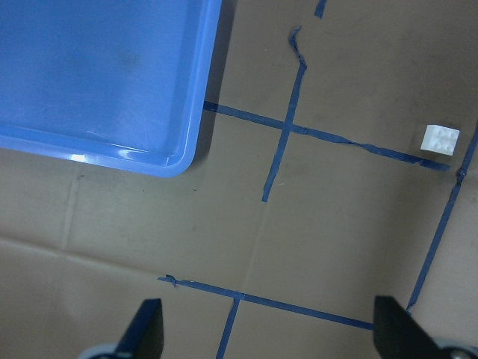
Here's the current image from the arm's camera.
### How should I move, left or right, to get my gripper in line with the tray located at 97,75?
Left, judging by the image.

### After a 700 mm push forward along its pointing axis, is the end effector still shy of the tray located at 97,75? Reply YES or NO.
NO.

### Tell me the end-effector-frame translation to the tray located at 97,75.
The gripper should go 190 mm to the left, 156 mm up and 287 mm forward.

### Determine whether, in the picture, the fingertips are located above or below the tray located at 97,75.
The fingertips appear below the tray located at 97,75 in the picture.

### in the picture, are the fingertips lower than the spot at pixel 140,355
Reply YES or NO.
NO.

